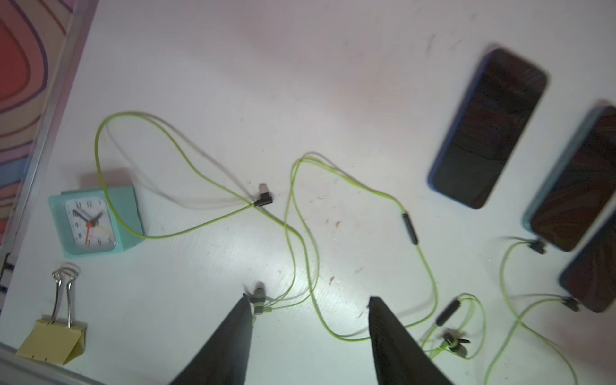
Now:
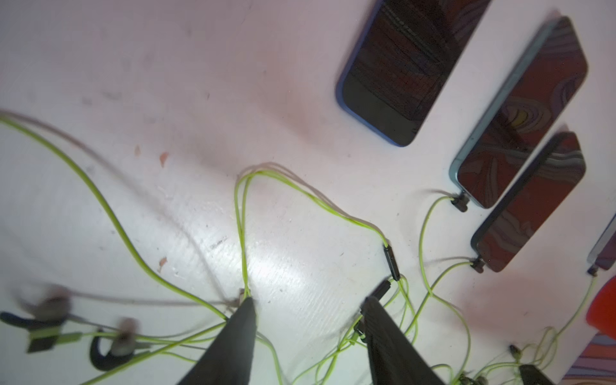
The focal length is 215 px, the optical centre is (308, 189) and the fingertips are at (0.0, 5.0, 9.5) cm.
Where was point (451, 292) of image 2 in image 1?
[542, 324]
